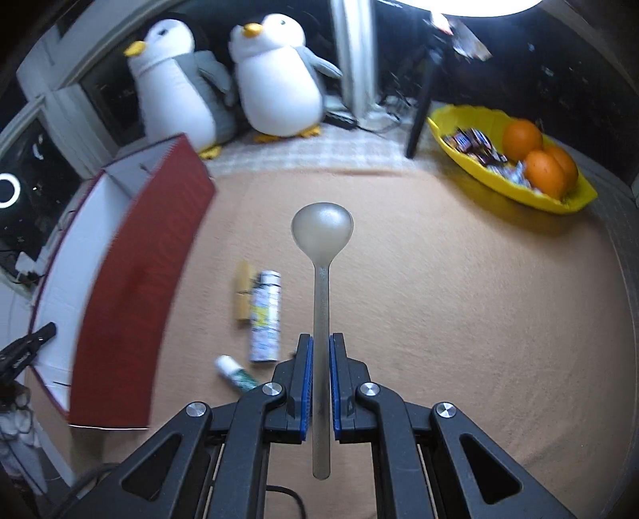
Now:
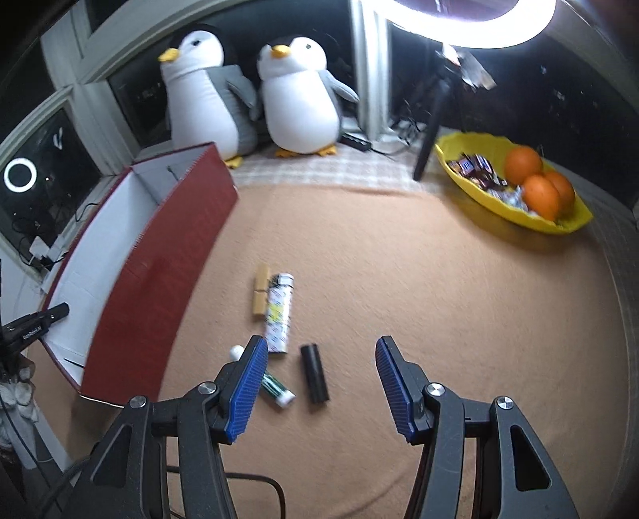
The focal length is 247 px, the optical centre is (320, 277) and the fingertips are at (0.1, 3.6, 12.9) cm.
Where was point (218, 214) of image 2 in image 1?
[195, 209]
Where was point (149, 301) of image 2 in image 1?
[129, 311]
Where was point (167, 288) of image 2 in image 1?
[146, 296]
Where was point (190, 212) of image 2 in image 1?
[164, 210]
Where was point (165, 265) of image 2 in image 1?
[143, 271]
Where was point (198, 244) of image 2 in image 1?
[175, 245]
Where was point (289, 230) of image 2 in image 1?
[272, 221]
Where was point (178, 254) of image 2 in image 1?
[155, 257]
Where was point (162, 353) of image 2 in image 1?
[148, 367]
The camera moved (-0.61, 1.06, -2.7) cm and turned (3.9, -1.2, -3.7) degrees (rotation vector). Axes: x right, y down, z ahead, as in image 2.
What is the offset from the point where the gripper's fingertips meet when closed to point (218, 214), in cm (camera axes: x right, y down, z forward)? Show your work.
Match in image 1: (195, 209)
Lens distortion: too large to triangulate
Depth by eye ≈ 29.4 cm
Right of the camera ≈ -13.3 cm
Down from the camera ≈ -8.2 cm
From the fingertips = (right, down, depth) − fingertips = (-13.3, -8.2, 29.4) − (0.1, 3.6, 12.9) = (-13.4, -11.8, 16.5) cm
Between the fingers? no
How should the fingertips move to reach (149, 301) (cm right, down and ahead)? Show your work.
Match in image 1: (129, 311)
Lens distortion: too large to triangulate
Depth by eye ≈ 19.4 cm
Right of the camera ≈ -16.4 cm
Down from the camera ≈ 2.3 cm
From the fingertips = (right, down, depth) − fingertips = (-16.4, 2.3, 19.4) − (0.1, 3.6, 12.9) = (-16.5, -1.3, 6.5) cm
Between the fingers? no
